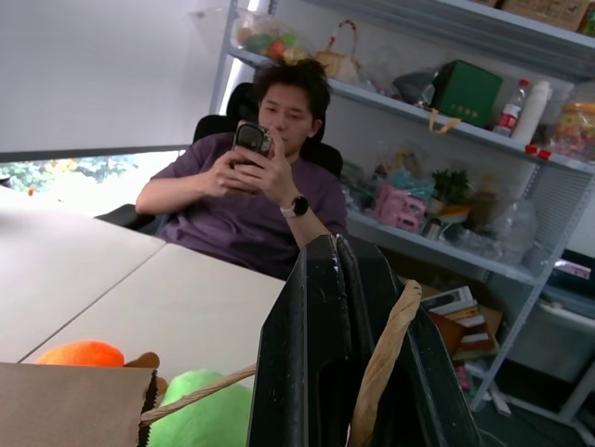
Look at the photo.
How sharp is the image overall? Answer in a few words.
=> Somewhat soft and grainy
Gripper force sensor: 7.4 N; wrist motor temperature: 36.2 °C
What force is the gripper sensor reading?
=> The gripper force sensor reads 7.4 N.
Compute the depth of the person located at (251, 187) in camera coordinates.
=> About 78.8 cm.
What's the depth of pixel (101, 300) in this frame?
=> About 45.3 cm.
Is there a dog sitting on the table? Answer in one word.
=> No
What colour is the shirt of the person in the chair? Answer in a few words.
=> Dark purple
